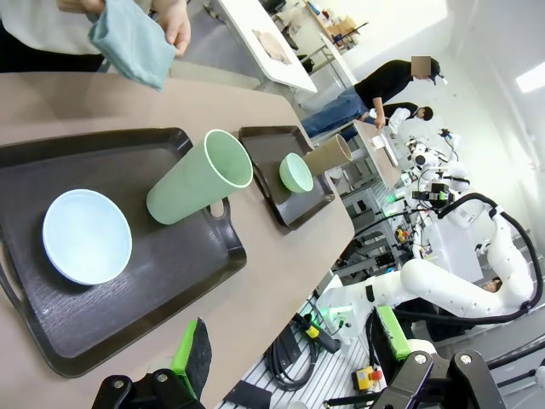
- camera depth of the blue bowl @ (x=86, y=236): 35.2 cm
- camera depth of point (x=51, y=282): 30.5 cm
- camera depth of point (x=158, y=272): 46.4 cm
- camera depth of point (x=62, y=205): 33.5 cm
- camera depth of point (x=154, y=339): 41.0 cm
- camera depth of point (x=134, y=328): 38.2 cm
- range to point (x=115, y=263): 37.1 cm
